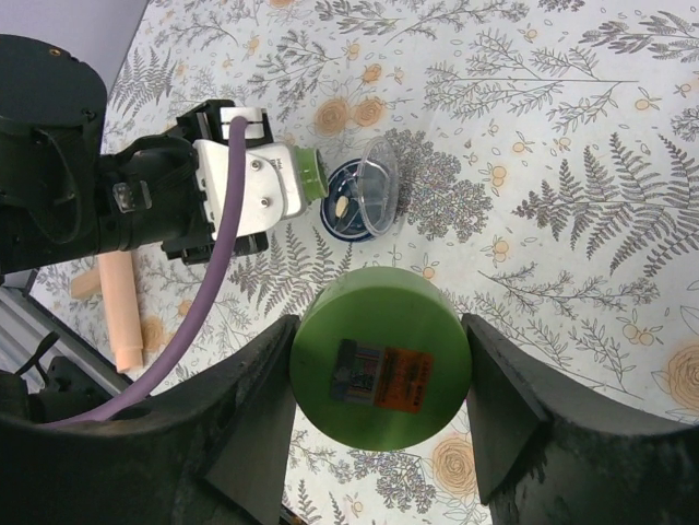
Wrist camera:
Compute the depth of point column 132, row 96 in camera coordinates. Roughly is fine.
Looks like 64 cm.
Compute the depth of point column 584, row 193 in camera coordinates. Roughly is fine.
Looks like 33 cm.
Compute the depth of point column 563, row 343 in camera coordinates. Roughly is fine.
Looks like 32 cm.
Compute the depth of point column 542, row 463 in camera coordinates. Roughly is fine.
Looks like 7 cm.
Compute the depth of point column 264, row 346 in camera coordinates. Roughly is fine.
Looks like 12 cm.
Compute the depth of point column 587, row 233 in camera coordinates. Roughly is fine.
Looks like 32 cm.
